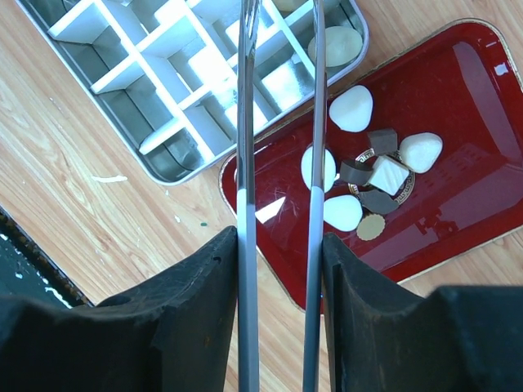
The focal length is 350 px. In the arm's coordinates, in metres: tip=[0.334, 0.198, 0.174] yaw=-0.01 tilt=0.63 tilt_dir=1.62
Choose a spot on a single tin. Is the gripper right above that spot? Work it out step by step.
Single tin: at (143, 143)
Where the gripper would land: (297, 170)
Error right in the image ≈ -0.111 m
Error up in the image ≈ 0.028 m
Image right, in the arm's axes = (cos(yaw), sin(yaw)) = (cos(-0.01), sin(-0.01)) = (1.000, -0.010)
Image up, in the arm's axes = (-sin(yaw), cos(yaw)) = (0.010, 1.000)
Move = error right × image right + error up × image up = -0.111 × (1.000, -0.010) + 0.028 × (0.010, 1.000) = (-0.111, 0.029) m
Target = tip + move = (0.334, 0.198) + (-0.111, 0.029) = (0.223, 0.227) m
Length of the move = √((-0.111)² + 0.029²) = 0.115 m
Lined up (within 0.02 m)? 0.115 ≥ 0.02, so no
